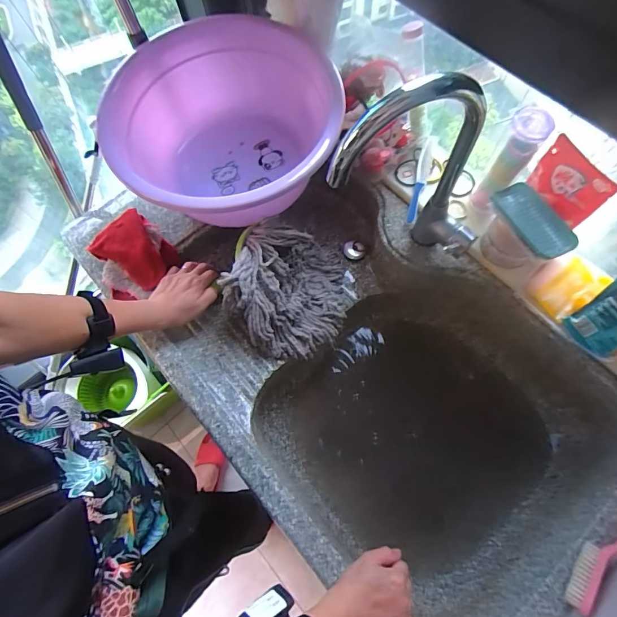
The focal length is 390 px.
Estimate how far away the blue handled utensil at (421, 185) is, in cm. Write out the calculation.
Endpoints: (430, 136), (412, 223)
Physical size ~ 16.7 cm
Apparent size = sqrt((430 - 412)**2 + (223 - 136)**2) = 89 px
Depth = focal length * physical size / apparent size = 390 * 16.7 / 89 = 73.2 cm
